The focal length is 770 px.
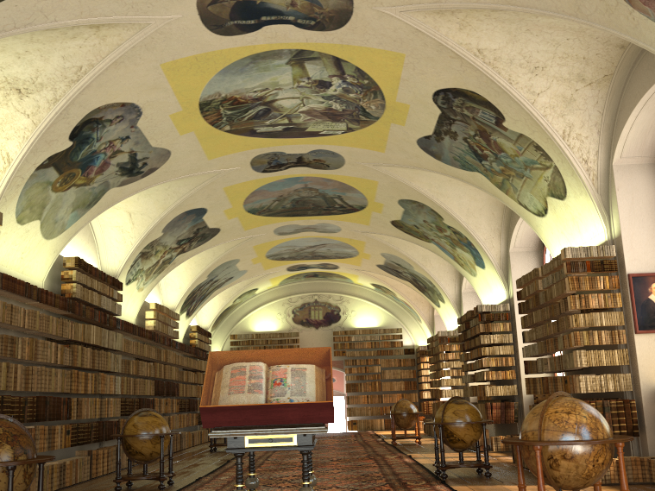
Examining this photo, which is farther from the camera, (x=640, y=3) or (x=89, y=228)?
(x=89, y=228)

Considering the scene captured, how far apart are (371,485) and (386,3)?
7822 millimetres

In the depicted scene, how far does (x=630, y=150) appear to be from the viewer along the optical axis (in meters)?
13.1

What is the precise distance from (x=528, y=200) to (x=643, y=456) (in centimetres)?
571

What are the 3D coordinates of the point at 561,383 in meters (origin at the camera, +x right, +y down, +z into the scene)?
(4.14, 2.44, 13.63)

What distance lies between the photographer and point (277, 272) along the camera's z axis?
35092 millimetres

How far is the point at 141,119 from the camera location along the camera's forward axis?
14.8 meters

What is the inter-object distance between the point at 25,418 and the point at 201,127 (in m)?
6.74

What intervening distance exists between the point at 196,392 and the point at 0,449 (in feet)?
80.5

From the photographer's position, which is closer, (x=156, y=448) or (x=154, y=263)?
(x=156, y=448)

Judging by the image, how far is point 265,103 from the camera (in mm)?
15741

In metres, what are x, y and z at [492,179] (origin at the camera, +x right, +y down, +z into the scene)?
(3.59, -1.45, 16.70)

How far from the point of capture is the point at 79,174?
601 inches

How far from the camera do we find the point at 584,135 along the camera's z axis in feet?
43.3

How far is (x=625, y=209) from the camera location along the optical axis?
13091 mm

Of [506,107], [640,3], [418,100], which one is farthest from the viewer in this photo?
[418,100]

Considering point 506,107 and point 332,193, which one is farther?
point 332,193

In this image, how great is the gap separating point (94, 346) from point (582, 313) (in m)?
11.4

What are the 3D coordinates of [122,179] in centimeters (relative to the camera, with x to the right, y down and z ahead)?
(-453, -147, 1681)

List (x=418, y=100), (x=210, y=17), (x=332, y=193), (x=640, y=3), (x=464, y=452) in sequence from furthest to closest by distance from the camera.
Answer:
(x=332, y=193), (x=464, y=452), (x=418, y=100), (x=210, y=17), (x=640, y=3)

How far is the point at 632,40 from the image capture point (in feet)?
31.7

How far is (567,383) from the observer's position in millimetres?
13264

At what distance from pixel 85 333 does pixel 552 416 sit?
1256cm
